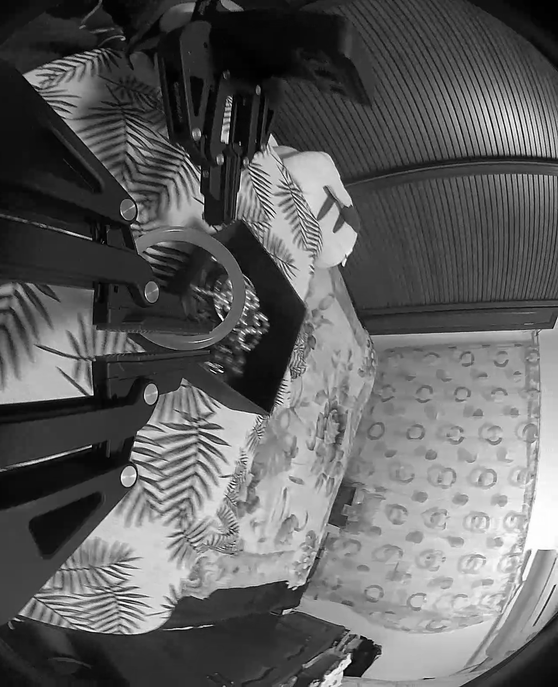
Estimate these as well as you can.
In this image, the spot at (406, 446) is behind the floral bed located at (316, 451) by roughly 672 millimetres.
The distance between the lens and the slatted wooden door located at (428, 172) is 615 millimetres.
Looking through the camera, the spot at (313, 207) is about 633 millimetres away.
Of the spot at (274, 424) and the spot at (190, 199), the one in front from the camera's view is the spot at (190, 199).
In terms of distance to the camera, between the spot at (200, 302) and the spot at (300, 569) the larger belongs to the spot at (300, 569).
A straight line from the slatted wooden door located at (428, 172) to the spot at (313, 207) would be 451 millimetres long.
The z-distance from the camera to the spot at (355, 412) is 1269 millimetres.
